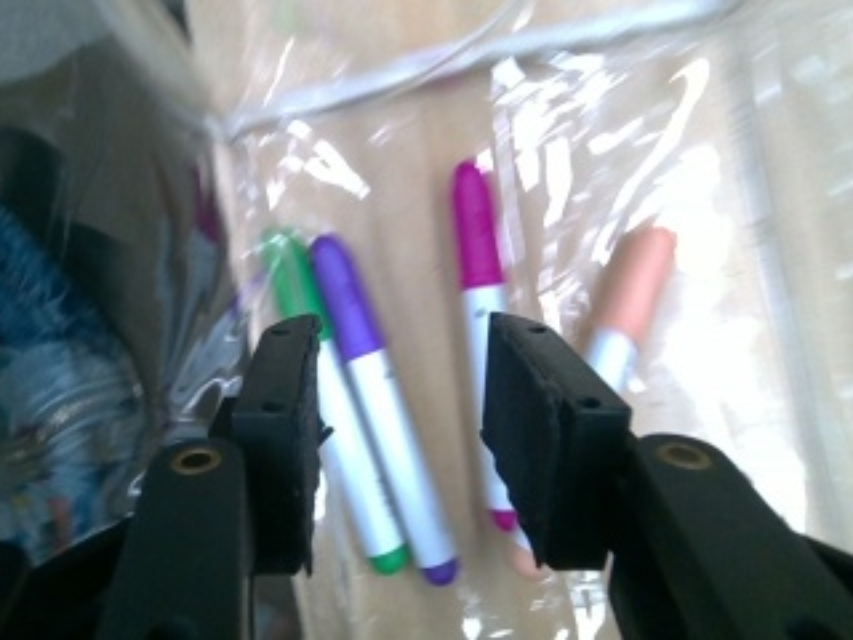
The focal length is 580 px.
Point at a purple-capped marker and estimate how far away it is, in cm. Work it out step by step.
Pixel: (339, 286)
Edge pixels: (322, 236), (445, 583)
Apparent size = sqrt((445 - 322)**2 + (583 - 236)**2) = 368 px
Actual size ~ 13.5 cm
Distance = focal length * actual size / apparent size = 580 * 13.5 / 368 = 21.3 cm
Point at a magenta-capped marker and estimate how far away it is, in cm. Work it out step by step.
Pixel: (478, 254)
Edge pixels: (472, 165), (481, 285)
Apparent size = sqrt((481 - 472)**2 + (285 - 165)**2) = 120 px
Actual size ~ 4.4 cm
Distance = focal length * actual size / apparent size = 580 * 4.4 / 120 = 21.3 cm
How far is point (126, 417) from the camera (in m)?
0.255
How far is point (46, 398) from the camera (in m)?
0.251
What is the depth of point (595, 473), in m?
0.074
